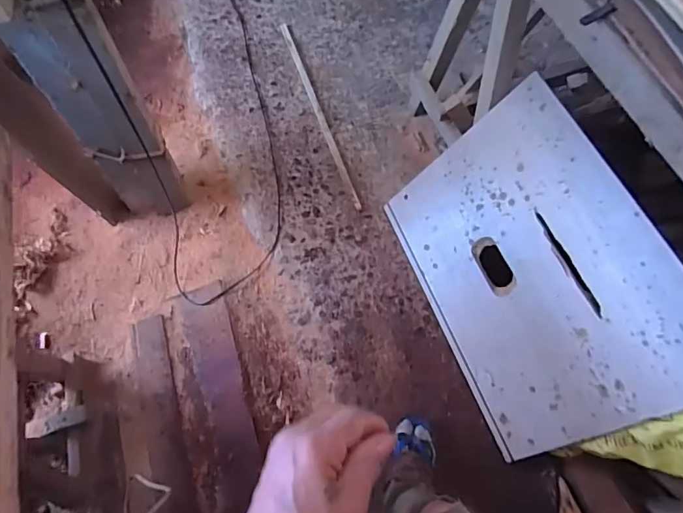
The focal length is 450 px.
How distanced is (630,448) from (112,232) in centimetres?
161.8

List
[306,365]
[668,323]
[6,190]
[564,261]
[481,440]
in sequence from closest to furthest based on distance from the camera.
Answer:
[6,190], [668,323], [564,261], [481,440], [306,365]

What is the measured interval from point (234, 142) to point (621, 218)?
122.3cm

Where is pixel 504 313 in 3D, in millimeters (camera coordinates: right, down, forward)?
(427, 150, 1191)

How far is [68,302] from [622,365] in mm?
1582

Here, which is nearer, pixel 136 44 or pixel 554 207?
pixel 554 207

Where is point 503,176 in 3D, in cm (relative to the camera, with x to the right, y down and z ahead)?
(42.6, -21.0, 119.4)

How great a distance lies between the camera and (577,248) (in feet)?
3.49

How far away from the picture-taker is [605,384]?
101.5cm

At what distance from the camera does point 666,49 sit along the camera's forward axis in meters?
0.72

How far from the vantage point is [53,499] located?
3.864 feet

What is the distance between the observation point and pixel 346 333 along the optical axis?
1307 mm

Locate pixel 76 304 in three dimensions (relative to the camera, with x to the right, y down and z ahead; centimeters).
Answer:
(-86.8, 15.7, 146.7)

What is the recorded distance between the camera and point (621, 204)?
100.1 cm

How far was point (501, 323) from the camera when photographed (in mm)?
1198

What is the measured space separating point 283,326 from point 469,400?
0.57 metres

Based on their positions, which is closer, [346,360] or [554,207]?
[554,207]

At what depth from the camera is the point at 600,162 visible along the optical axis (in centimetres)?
103.1

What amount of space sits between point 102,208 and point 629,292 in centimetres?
152.6

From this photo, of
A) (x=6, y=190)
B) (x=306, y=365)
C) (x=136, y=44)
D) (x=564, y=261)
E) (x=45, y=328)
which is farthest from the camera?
(x=136, y=44)

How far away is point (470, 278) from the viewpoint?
1259 mm

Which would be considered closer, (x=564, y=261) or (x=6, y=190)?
(x=6, y=190)

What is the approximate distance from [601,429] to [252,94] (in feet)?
5.02
